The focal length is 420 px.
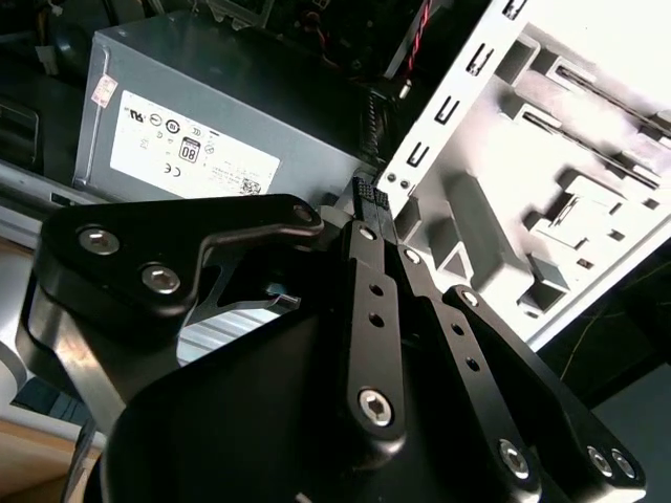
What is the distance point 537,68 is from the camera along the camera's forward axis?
30.5cm

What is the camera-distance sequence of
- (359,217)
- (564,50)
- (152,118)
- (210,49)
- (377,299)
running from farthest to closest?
(564,50)
(210,49)
(152,118)
(359,217)
(377,299)

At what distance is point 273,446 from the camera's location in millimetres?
61

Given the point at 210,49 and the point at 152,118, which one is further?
the point at 210,49

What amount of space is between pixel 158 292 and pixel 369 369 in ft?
0.127

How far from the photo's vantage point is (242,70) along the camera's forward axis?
0.221 meters

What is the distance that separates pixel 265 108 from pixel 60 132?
0.162 metres

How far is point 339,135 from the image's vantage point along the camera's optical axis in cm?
21.2

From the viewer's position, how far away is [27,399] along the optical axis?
1699 millimetres

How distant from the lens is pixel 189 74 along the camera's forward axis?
183mm

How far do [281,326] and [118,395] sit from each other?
1.23 inches

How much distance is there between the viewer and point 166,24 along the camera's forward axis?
222mm

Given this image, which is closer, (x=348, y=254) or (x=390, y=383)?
(x=390, y=383)

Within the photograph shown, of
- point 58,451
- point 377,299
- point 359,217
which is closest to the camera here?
point 377,299

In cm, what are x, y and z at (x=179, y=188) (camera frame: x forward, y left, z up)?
(21.3, 8.0, 3.2)

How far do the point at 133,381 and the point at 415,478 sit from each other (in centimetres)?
4.9

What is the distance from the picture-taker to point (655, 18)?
292 millimetres

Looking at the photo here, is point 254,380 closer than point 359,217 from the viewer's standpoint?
Yes

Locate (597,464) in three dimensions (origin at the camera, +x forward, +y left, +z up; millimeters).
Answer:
(81, -52, -43)

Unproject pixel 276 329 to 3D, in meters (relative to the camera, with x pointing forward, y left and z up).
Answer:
(0.083, 0.012, -0.016)

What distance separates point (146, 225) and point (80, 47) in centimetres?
31.9

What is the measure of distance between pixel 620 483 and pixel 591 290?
0.421 m

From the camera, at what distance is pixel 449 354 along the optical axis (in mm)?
88
